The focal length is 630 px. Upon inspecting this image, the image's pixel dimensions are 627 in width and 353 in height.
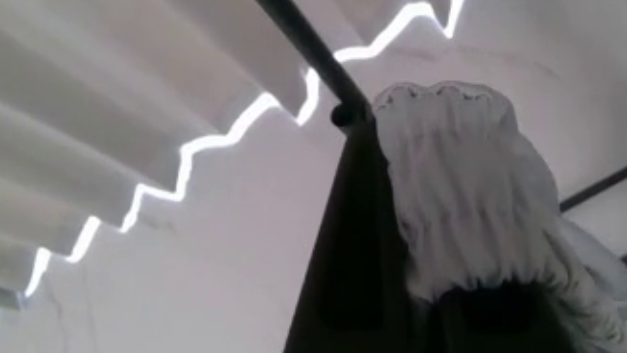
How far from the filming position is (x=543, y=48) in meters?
1.293

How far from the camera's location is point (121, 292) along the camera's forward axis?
1.574m

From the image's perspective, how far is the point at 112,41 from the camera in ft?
3.993

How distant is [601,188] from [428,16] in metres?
0.573

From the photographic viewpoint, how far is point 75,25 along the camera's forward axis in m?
1.159

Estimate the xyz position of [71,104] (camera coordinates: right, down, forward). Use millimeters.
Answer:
(-501, -152, 1310)

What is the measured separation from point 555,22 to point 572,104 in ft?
0.670

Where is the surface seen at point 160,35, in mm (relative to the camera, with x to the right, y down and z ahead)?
(-304, -283, 1243)

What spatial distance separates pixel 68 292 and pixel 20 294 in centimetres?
17.1

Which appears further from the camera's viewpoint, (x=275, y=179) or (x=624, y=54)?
(x=275, y=179)

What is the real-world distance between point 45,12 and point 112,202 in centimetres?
60.9

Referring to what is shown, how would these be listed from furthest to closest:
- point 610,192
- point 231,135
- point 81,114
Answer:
point 231,135 → point 81,114 → point 610,192

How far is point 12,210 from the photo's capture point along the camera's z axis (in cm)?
149.0

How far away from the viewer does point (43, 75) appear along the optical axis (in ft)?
4.024

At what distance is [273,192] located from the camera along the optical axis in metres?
1.477

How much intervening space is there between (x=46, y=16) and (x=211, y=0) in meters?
0.301

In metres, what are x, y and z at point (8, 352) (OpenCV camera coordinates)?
(-0.795, 0.459, 1.675)

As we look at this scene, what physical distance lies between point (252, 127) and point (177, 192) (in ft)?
0.845

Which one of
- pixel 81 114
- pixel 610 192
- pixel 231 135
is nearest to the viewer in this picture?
pixel 610 192

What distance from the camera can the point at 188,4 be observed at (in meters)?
1.190

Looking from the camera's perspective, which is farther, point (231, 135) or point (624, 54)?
point (231, 135)

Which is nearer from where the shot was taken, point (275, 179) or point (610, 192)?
point (610, 192)

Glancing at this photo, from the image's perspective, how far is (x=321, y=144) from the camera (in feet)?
4.801
